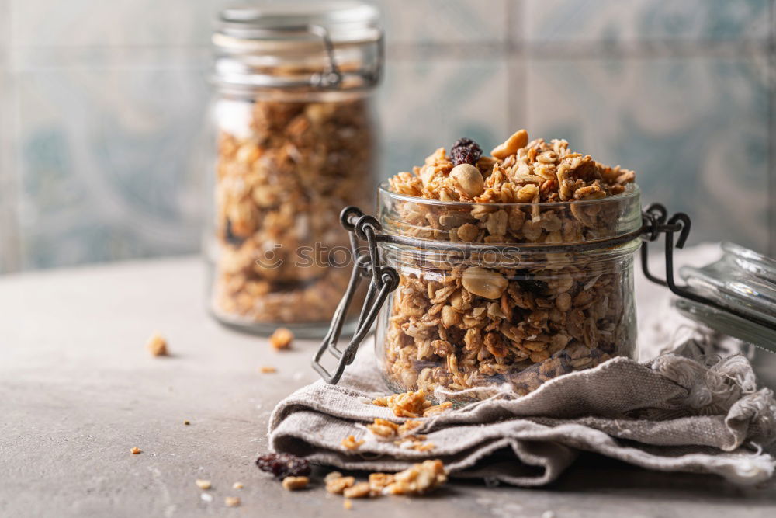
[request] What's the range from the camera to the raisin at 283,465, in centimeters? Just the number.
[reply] 46.7
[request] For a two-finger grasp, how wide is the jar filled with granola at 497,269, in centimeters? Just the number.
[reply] 8.8
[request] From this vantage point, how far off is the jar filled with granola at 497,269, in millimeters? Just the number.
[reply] 482
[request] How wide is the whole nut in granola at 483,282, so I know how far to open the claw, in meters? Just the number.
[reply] 0.009
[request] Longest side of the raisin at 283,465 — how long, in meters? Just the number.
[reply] 0.018
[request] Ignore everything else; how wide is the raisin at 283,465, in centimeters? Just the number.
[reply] 0.9
